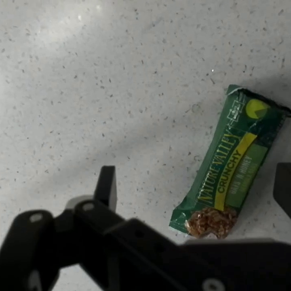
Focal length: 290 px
Operator: Find the distance between the bar at (x=230, y=165) and the camera. (in inches) Return JSON.
Robot: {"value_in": 8.6}
Operator: How far from the camera would you say the surface at (x=257, y=226) is, in inches? Return JSON.
Robot: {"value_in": 10.2}
Operator: Would you say the surface at (x=276, y=224) lies more than 5 in from where the camera is? Return JSON.
Robot: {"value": true}
Operator: Estimate how far the surface at (x=94, y=78) lies from the surface at (x=276, y=224) in the physical scene. (in inches) Return JSON.
Robot: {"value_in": 7.8}
Operator: The surface at (x=5, y=207) or the surface at (x=218, y=180): which one is farther away from the camera? Return JSON.
Robot: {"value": "surface at (x=5, y=207)"}
Operator: Depth of the surface at (x=241, y=81) from the viewer, in inches? Return JSON.
Robot: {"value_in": 8.9}
